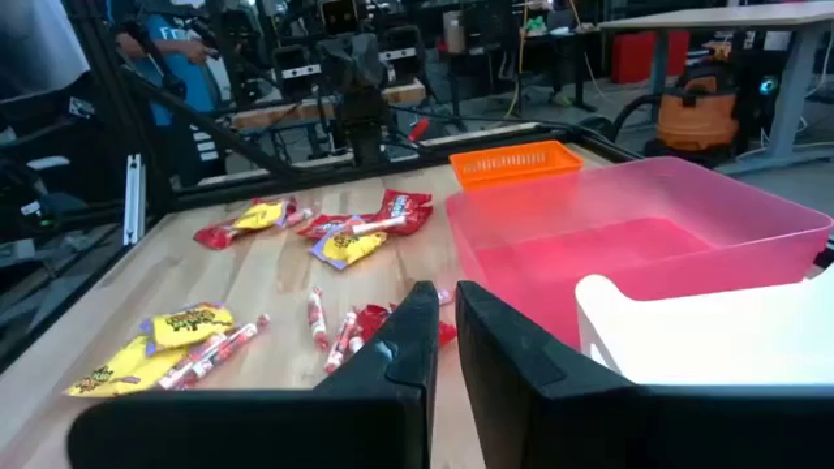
Question: How far are you from the pink basket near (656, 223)? Measure from the fingertips. Roughly is fine.
Answer: About 43 centimeters.

Question: What's the horizontal offset of the red packet near (400, 202) from the tool tip in this view? Roughly is fine.
Answer: Left: 3 centimeters.

Question: Quick check: fingertips to the red packet near (400, 202), along the approach axis, how far? Roughly is fine.
Answer: About 42 centimeters.

